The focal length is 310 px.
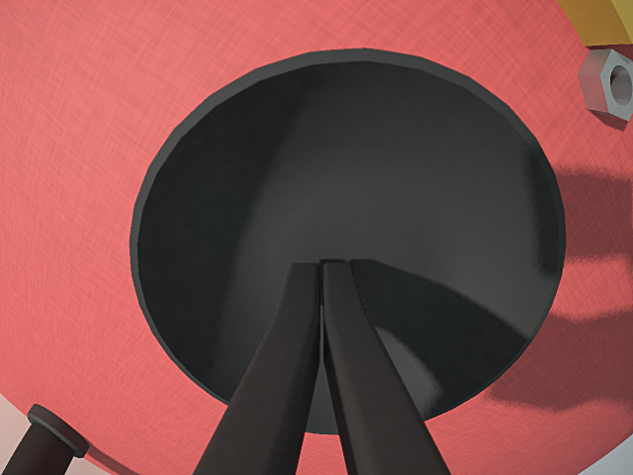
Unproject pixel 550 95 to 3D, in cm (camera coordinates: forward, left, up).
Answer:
(8.4, -8.8, 5.3)

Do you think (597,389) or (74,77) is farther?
(597,389)

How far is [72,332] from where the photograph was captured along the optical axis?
5.88 inches

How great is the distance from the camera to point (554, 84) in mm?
82

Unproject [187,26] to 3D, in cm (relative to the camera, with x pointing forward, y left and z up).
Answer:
(8.2, 4.4, 7.2)

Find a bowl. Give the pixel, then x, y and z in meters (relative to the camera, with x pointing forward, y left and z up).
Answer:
(363,197), at (0.102, -0.016, 0.013)

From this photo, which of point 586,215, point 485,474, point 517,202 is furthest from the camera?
point 485,474

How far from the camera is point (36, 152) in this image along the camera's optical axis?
0.330ft

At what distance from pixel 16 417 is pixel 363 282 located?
1.793ft

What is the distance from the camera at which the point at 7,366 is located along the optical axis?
196 mm

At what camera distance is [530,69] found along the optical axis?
0.267 feet

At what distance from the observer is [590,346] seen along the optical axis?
139 mm

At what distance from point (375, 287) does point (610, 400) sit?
1.026 ft

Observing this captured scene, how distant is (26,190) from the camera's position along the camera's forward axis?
0.11 metres

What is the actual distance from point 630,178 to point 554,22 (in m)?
0.09

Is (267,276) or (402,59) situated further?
(267,276)

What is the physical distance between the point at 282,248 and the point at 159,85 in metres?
0.07

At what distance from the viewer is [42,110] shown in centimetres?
9.2

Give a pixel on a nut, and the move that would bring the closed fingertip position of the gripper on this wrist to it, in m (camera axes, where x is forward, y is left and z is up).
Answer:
(599, 83), offset (-0.038, -0.102, 0.074)
